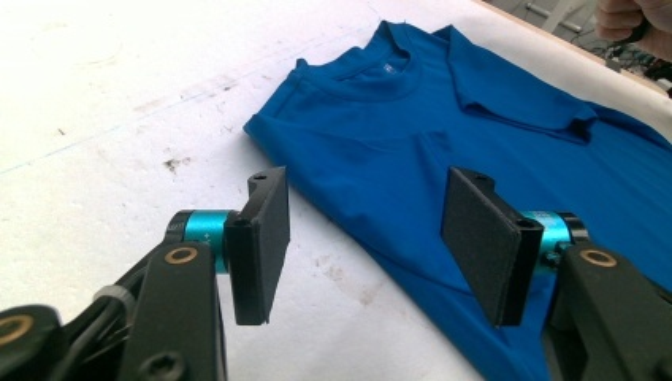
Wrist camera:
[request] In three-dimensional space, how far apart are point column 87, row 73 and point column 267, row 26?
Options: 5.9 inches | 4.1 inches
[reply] 5.9 inches
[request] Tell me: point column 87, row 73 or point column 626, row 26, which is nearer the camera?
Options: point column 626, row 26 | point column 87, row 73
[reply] point column 87, row 73
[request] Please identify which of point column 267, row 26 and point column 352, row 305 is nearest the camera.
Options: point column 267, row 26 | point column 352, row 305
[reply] point column 352, row 305
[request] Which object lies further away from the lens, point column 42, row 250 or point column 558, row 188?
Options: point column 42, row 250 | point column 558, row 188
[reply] point column 558, row 188
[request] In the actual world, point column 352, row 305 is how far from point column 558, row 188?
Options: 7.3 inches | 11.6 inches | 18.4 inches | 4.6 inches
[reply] 7.3 inches
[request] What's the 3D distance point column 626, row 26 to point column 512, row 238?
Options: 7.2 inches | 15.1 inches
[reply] 15.1 inches
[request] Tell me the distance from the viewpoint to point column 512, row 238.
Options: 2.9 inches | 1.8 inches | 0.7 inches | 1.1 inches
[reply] 2.9 inches
